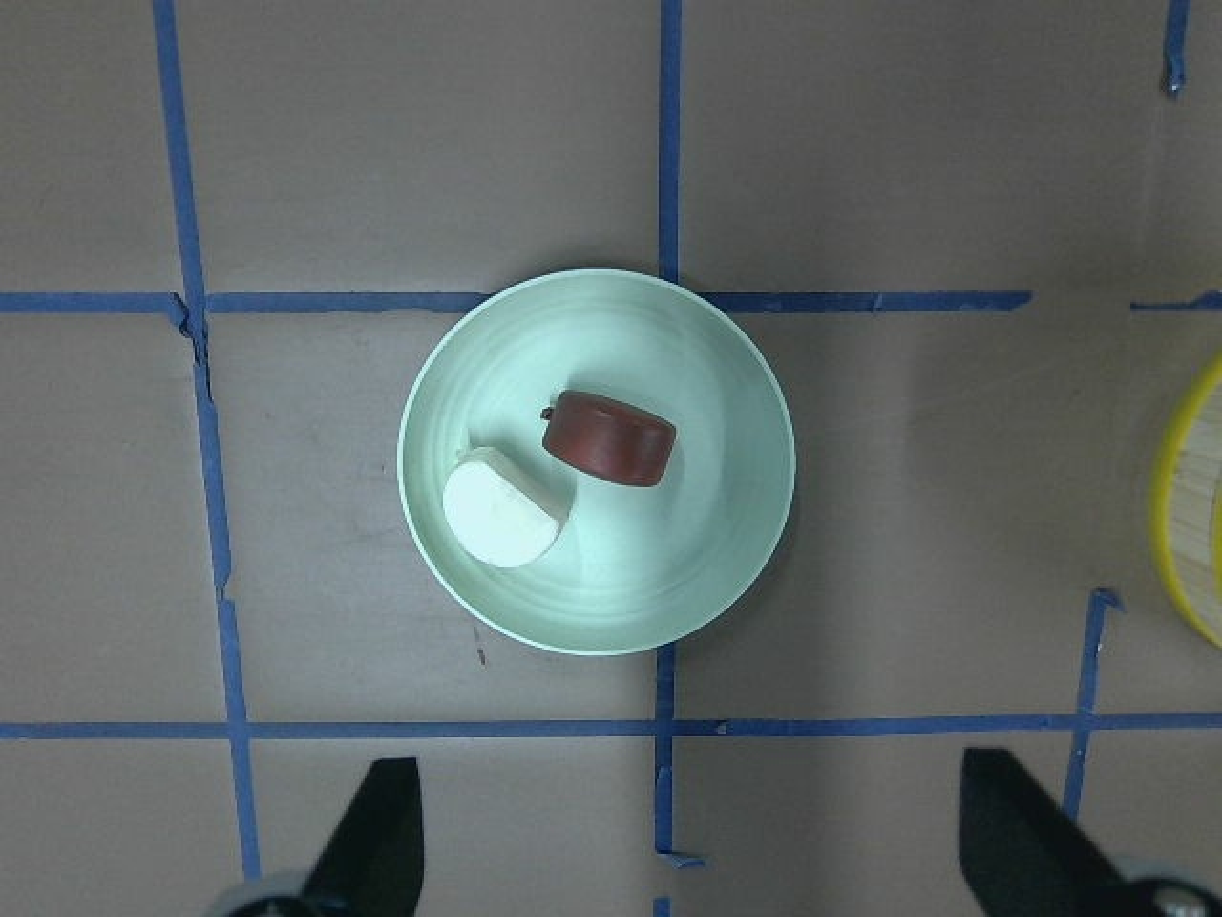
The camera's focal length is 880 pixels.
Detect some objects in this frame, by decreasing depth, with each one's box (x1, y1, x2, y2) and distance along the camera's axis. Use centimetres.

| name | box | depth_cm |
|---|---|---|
| light green plate | [399, 269, 794, 655] | 48.2 |
| dark red cylindrical object | [542, 390, 676, 487] | 42.3 |

